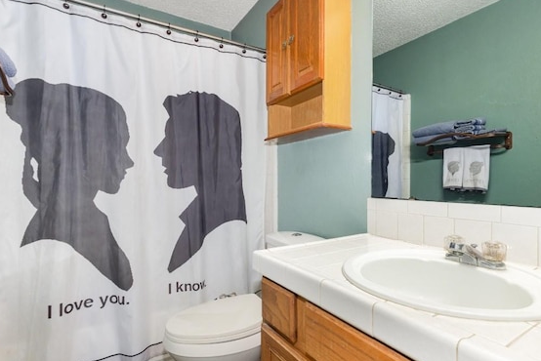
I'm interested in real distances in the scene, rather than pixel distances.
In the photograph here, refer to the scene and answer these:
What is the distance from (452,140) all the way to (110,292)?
5.58ft

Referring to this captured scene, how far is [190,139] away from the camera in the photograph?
1.65 metres

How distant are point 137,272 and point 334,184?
1.15 m

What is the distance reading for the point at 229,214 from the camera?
1.75 m

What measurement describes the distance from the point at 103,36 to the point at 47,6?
0.23 metres

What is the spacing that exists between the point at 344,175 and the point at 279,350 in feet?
2.72

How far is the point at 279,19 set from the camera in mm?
1506

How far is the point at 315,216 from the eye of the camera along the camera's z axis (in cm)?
154

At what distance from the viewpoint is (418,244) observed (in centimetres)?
99

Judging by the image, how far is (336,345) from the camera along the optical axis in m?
0.61

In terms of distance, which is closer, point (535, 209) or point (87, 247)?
point (535, 209)

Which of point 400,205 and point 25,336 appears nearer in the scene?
point 400,205

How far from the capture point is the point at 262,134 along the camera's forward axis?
186 cm

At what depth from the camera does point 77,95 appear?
56.4 inches

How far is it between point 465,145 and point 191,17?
2.33 m

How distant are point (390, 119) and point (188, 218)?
1.20 meters

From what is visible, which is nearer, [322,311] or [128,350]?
[322,311]

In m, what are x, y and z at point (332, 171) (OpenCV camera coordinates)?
(0.33, -0.05, 1.43)

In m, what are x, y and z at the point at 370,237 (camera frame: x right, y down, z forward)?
(0.42, 0.24, 1.12)

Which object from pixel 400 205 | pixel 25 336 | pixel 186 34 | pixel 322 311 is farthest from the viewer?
pixel 186 34

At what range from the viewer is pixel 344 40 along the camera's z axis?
125 centimetres

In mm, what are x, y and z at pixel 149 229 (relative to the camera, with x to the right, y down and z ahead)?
(-654, 270, 1551)

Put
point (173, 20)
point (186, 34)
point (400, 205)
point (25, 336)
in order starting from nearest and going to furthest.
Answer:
point (400, 205) → point (25, 336) → point (186, 34) → point (173, 20)
